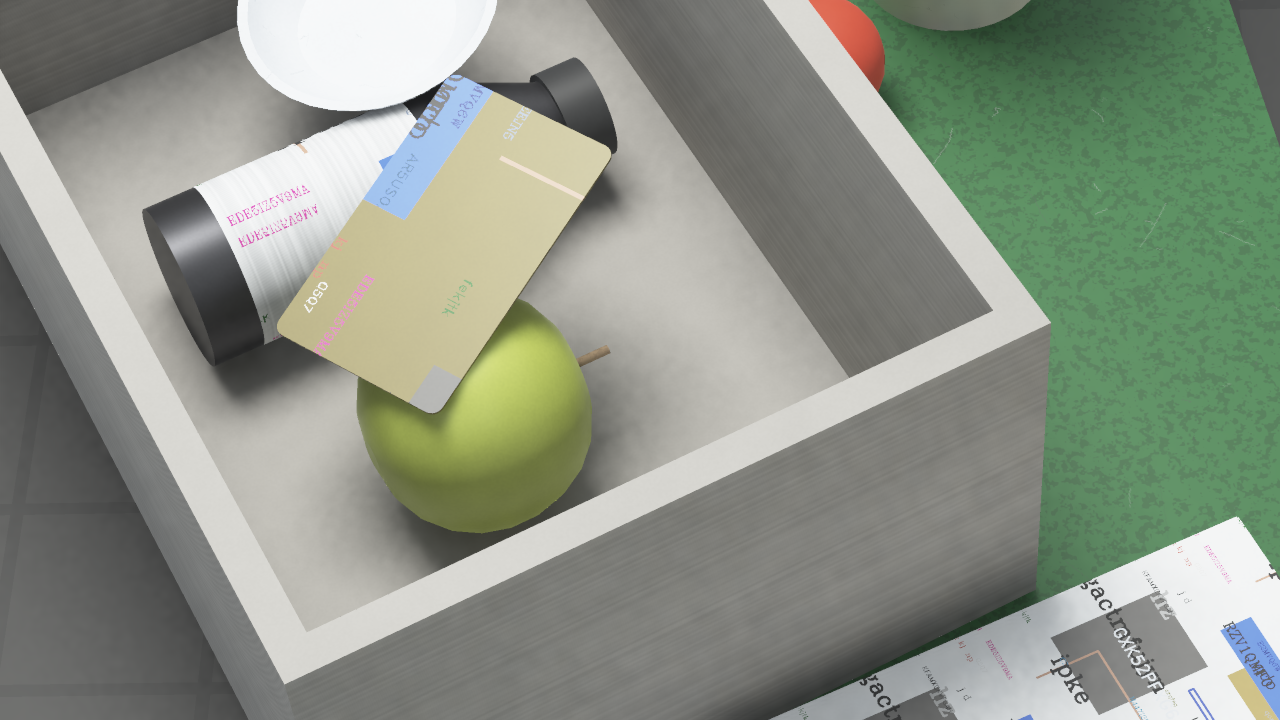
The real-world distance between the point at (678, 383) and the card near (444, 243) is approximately 9.1 cm.
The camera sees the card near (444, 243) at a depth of 88.8 cm.
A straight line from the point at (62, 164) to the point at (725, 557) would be 29.2 cm long.
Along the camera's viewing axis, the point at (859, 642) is 87.6 cm out.
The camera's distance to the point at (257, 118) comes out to 101.1 cm.
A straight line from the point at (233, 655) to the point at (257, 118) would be 21.6 cm long.
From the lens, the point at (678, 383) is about 94.5 cm away.
